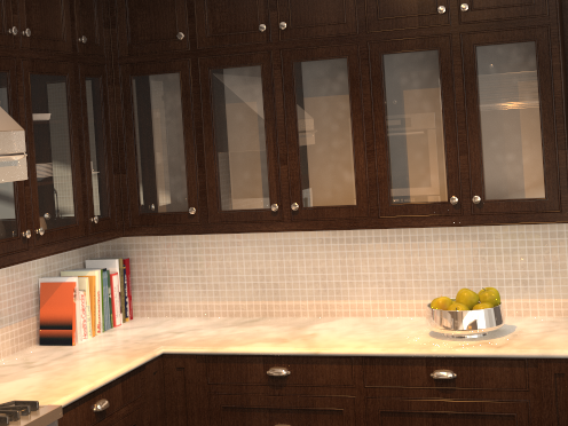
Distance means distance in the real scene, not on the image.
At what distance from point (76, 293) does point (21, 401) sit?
109 cm

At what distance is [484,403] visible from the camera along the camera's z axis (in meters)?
3.89

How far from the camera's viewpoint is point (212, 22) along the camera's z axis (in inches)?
174

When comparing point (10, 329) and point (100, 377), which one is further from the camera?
point (10, 329)

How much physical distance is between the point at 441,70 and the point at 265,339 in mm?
1338

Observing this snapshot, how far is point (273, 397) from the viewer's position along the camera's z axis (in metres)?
4.16

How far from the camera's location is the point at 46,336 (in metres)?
4.46

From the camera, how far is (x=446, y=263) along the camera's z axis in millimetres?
4489

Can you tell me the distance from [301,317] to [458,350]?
40.0 inches

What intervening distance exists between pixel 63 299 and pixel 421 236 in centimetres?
160

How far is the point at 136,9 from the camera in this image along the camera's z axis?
14.9ft

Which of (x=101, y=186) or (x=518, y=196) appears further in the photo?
(x=101, y=186)

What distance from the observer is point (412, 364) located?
13.0 feet

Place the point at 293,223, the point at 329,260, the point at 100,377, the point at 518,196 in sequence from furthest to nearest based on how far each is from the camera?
1. the point at 329,260
2. the point at 293,223
3. the point at 518,196
4. the point at 100,377

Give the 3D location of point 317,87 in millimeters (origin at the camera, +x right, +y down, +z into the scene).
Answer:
(144, -536, 4288)

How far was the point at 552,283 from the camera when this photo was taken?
14.3 feet

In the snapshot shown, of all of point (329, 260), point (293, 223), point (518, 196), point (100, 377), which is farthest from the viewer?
point (329, 260)

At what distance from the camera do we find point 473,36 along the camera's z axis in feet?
13.3

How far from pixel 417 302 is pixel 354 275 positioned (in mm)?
308

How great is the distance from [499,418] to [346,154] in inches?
48.2

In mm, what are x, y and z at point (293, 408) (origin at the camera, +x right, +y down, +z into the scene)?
(39, 781, 4138)

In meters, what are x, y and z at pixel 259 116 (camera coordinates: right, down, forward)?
(-0.11, -0.42, 4.38)

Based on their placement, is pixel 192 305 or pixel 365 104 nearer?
pixel 365 104
